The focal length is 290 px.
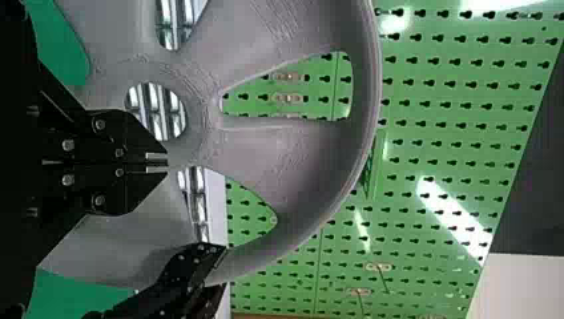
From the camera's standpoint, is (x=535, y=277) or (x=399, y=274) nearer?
(x=399, y=274)

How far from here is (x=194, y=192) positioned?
63.7 cm

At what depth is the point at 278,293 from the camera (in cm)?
92.9

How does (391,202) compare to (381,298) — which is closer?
(391,202)

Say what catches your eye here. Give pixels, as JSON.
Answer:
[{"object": "round open hub", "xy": [198, 113]}]

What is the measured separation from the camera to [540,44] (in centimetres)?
64.0

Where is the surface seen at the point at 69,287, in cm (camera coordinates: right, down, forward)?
(-40.9, 24.4, 55.0)

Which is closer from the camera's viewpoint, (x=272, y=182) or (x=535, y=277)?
(x=272, y=182)

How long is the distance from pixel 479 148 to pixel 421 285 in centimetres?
45.6

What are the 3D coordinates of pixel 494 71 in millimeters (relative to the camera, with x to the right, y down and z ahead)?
(496, -212, 663)

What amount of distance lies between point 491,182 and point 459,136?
0.167m

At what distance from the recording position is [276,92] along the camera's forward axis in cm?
70.8

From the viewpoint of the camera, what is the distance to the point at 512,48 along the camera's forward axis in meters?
0.645

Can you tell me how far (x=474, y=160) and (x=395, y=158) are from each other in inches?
7.77

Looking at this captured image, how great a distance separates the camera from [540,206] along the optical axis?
0.856 metres

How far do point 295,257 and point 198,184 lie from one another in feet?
1.358

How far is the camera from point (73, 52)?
52.0cm

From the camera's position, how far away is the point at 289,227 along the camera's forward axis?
246mm
